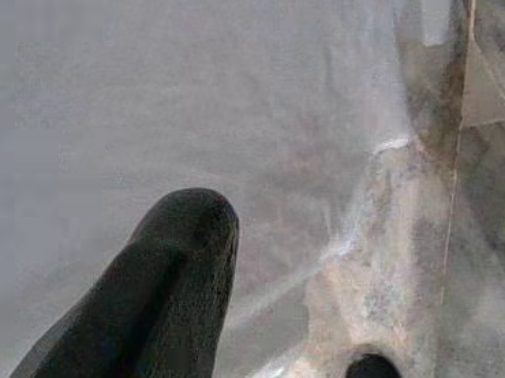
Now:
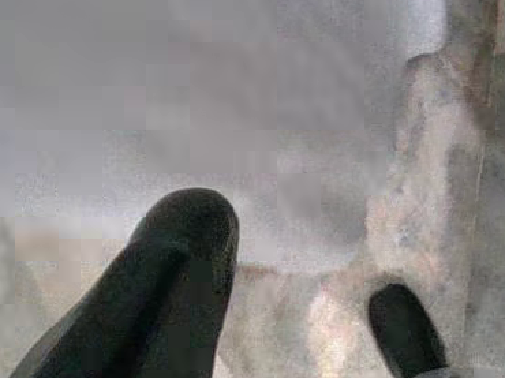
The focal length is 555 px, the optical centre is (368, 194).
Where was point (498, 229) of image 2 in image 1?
[465, 302]
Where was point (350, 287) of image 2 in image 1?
[320, 361]
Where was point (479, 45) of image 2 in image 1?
[445, 118]
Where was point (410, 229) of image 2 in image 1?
[378, 303]
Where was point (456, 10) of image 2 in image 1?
[423, 81]
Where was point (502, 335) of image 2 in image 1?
out of view
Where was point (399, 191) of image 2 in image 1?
[367, 265]
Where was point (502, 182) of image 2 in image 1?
[469, 255]
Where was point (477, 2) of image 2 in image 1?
[442, 75]
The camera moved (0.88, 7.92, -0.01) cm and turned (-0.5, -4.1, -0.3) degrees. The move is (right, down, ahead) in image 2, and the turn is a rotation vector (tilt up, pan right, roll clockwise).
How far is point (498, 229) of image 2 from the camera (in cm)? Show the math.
Match in image 1: (465, 302)
Lens distortion: small
Without the rotation = (465, 302) rotated by (0.5, 4.1, 0.3) degrees = (506, 299)
Parallax in y = 299 - 229 = 70 px
Pixels from centre = 299 - 194 = 105 px
Depth = (focal length · move down - pixels from centre · move ahead) / parallax = (555 · 7.92 - 105 · (-0.01)) / 70 = (4395.6 - (-1.05)) / 70 = 4396.65 / 70 = 62.8 cm
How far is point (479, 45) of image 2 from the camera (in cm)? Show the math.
Match in image 1: (445, 118)
Lens distortion: small
Without the rotation = (445, 118) rotated by (0.5, 4.1, 0.3) degrees = (486, 113)
Parallax in y = 113 - 45 = 68 px
Pixels from centre = 113 - 194 = -81 px
Depth = (focal length · move down - pixels from centre · move ahead) / parallax = (555 · 7.92 - (-81) · (-0.01)) / 68 = (4395.6 - 0.81) / 68 = 4394.79 / 68 = 64.6 cm
